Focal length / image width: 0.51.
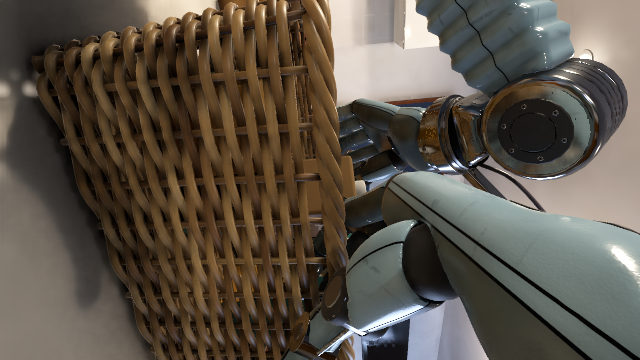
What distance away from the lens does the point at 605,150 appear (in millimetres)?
1423

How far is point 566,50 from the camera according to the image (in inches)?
8.21

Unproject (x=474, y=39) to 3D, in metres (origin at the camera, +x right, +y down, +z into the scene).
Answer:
(0.099, -0.090, 0.215)

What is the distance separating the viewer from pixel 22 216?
0.13 meters

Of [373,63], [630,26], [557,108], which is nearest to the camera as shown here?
[557,108]

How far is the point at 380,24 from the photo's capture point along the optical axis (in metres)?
2.29

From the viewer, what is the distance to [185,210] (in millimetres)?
163

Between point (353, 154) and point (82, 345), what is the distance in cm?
33.5

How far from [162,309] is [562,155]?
250mm

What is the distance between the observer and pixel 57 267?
149 mm

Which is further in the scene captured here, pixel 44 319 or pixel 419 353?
pixel 419 353

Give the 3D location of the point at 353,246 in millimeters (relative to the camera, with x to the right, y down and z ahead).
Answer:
(22, 43, 216)

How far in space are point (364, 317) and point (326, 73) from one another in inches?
3.58

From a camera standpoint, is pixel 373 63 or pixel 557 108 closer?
pixel 557 108

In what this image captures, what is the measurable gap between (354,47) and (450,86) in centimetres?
79.0

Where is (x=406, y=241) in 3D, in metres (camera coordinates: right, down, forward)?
(0.028, 0.020, 0.108)

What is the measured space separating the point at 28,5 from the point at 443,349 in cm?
465.6

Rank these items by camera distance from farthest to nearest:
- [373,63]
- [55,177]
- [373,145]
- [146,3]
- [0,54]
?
[373,63], [373,145], [146,3], [55,177], [0,54]

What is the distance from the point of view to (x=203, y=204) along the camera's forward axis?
159mm

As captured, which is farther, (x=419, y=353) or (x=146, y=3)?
(x=419, y=353)

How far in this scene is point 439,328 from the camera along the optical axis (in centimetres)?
398.5

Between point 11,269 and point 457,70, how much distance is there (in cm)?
26.0

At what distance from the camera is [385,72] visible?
2.46 meters
